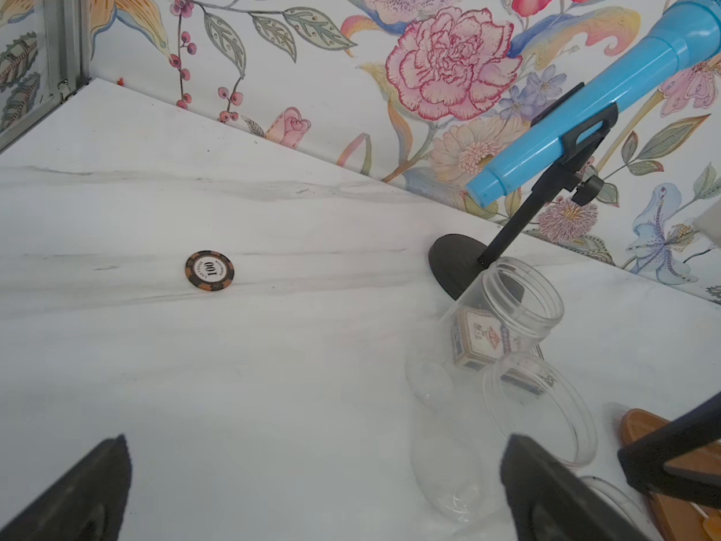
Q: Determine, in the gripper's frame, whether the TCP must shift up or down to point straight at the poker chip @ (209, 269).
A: Down
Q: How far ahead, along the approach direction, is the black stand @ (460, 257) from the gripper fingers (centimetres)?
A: ~32.5 cm
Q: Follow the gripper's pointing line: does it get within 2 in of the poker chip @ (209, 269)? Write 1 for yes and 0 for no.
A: 0
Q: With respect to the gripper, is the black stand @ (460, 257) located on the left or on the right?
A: Right
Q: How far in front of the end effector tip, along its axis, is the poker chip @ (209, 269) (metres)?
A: ~0.219 m
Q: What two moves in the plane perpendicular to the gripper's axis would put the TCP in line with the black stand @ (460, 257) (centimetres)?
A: 16.2 cm to the right; 12.8 cm down
